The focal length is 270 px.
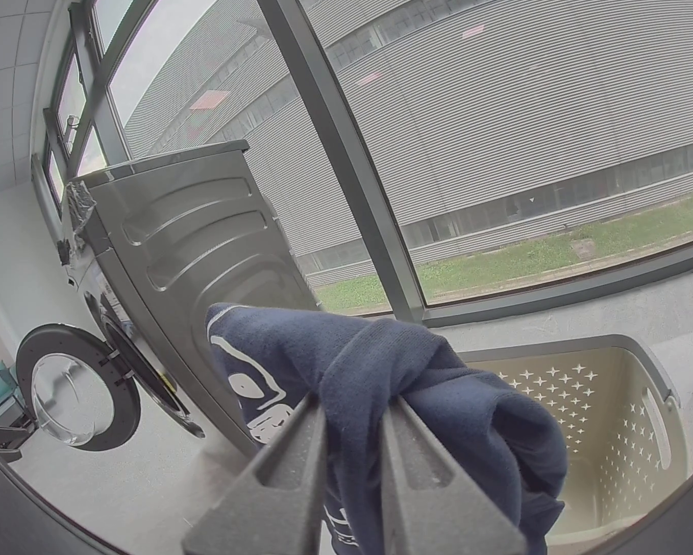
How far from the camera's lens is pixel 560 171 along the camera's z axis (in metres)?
0.638

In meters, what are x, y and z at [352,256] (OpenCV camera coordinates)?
(0.026, -0.086, 1.071)

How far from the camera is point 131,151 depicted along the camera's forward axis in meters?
1.334

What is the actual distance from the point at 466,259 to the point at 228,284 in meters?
0.788

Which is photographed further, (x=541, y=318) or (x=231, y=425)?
(x=541, y=318)

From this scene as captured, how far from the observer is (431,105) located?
68.4 cm

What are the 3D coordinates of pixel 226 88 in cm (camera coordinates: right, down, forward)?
(-50.5, -77.4, 87.2)

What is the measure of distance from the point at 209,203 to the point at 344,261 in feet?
2.261

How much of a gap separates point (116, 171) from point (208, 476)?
0.954m

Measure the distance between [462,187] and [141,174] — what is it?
85.5 centimetres

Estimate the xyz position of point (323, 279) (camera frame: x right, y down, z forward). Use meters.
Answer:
(-0.105, 0.010, 1.202)

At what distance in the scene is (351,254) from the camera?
1070mm

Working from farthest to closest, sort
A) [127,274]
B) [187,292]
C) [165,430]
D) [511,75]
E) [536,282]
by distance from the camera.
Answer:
1. [165,430]
2. [536,282]
3. [511,75]
4. [187,292]
5. [127,274]

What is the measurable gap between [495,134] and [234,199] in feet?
2.469

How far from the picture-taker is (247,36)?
0.721 metres

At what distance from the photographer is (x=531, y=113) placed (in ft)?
1.927

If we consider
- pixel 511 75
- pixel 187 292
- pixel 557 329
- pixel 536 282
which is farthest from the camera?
pixel 536 282

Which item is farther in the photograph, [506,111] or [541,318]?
[541,318]

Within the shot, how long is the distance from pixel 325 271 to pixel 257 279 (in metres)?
0.631

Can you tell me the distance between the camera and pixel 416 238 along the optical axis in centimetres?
93.9

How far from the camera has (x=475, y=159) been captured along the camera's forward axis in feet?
2.378

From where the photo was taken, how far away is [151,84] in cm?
101.3

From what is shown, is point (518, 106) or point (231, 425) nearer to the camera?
point (231, 425)
